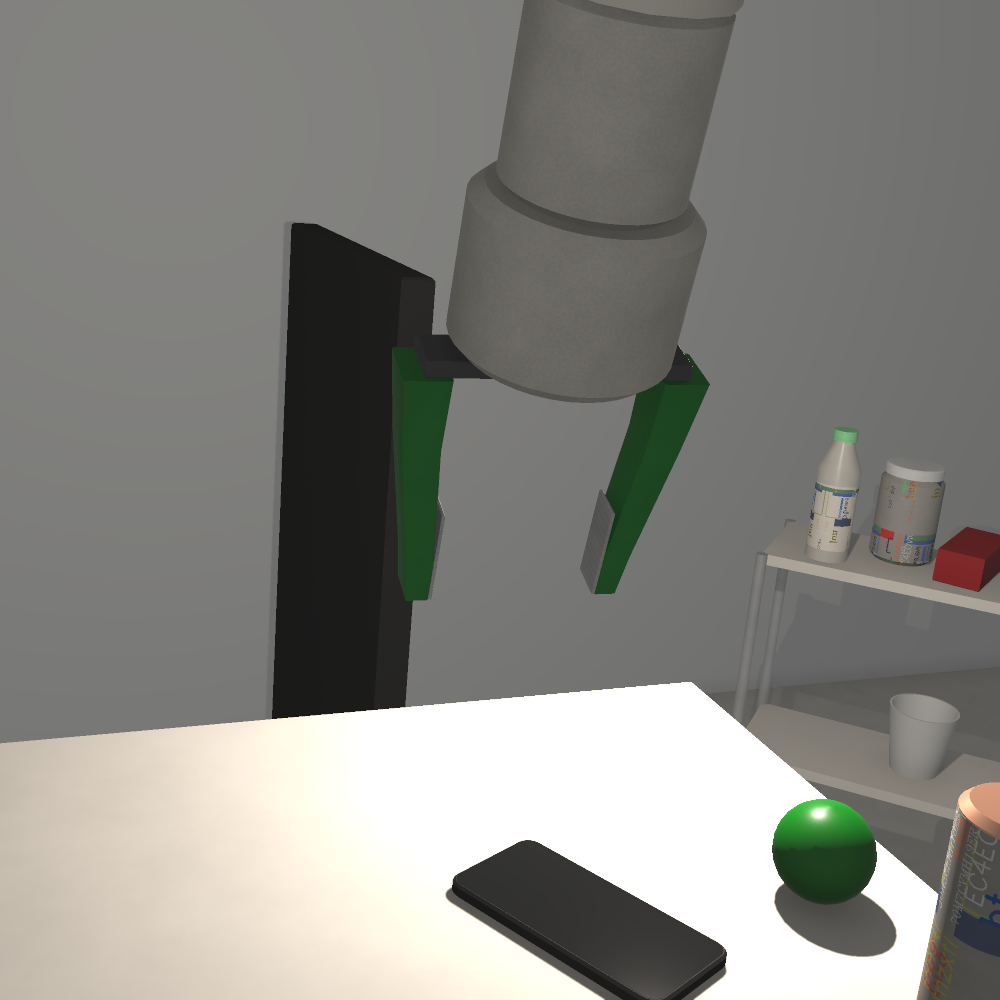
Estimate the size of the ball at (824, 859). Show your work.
Actual size ≈ 5.5 cm
Edges: (824, 799), (824, 904)
Apparent size = 904 - 799 = 105 px
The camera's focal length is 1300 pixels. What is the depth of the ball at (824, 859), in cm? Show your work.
Distance from the camera = focal length * actual size / apparent size = 1300 * 5.5 / 105 = 68.1 cm
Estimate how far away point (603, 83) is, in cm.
33.7
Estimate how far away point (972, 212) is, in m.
3.11
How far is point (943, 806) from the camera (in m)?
1.62
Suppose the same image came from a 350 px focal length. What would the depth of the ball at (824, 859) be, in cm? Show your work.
Distance from the camera = focal length * actual size / apparent size = 350 * 5.5 / 105 = 18.3 cm
